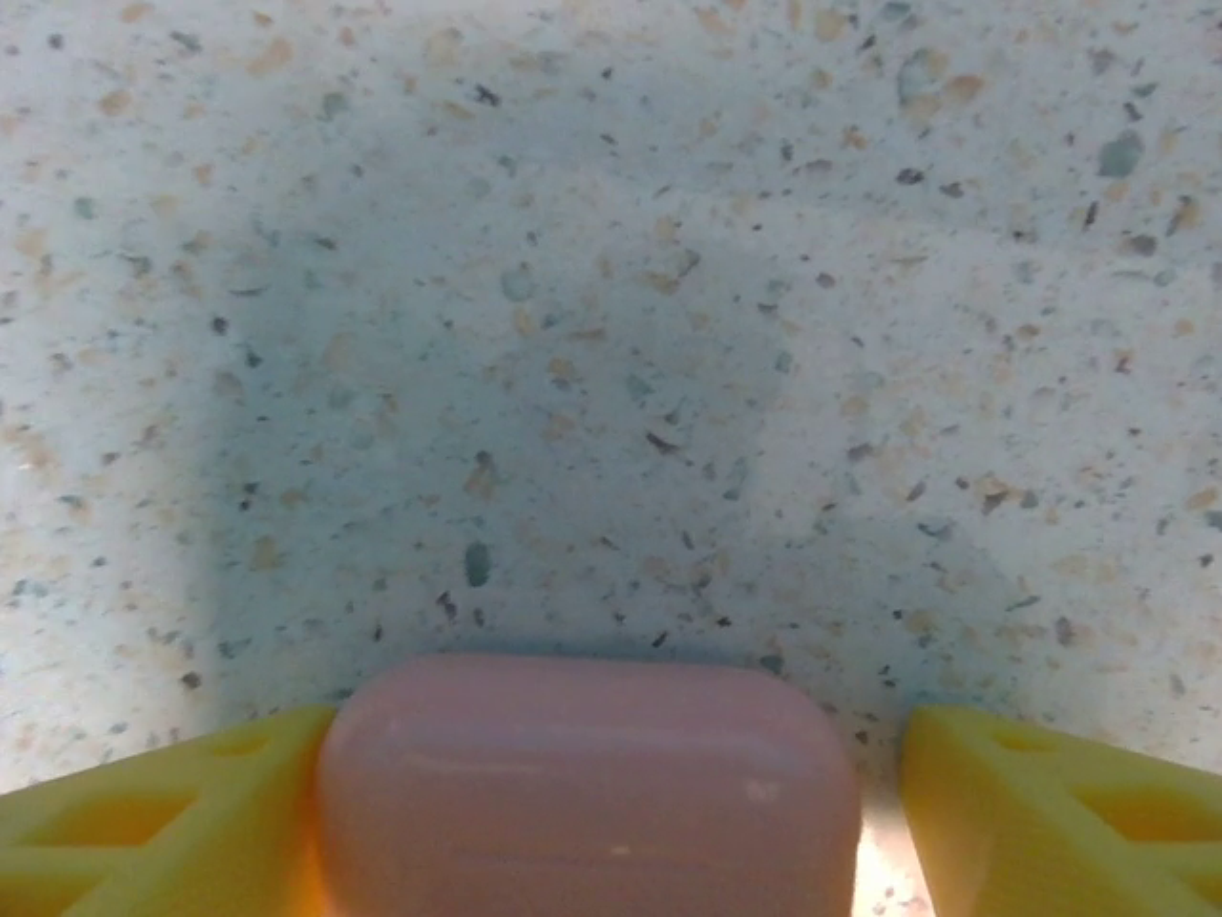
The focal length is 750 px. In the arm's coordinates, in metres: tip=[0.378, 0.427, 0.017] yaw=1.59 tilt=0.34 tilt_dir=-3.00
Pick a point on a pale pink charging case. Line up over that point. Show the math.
Pale pink charging case: pixel (592, 803)
Spot straight below the gripper: (624, 744)
Gap right in the image ≈ -0.003 m
Gap up in the image ≈ 0.004 m
Image right, in the arm's axes = (cos(yaw), sin(yaw)) = (cos(1.59), sin(1.59)) = (-0.019, 1.000)
Image up, in the arm's axes = (-sin(yaw), cos(yaw)) = (-1.000, -0.019)
Move = gap right × image right + gap up × image up = -0.003 × (-0.019, 1.000) + 0.004 × (-1.000, -0.019) = (-0.004, -0.003) m
New position = tip + move = (0.378, 0.427) + (-0.004, -0.003) = (0.374, 0.424) m
Length of the move = √((-0.004)² + (-0.003)²) = 0.005 m
Already lined up (within 0.02 m)? 0.005 < 0.02, so yes
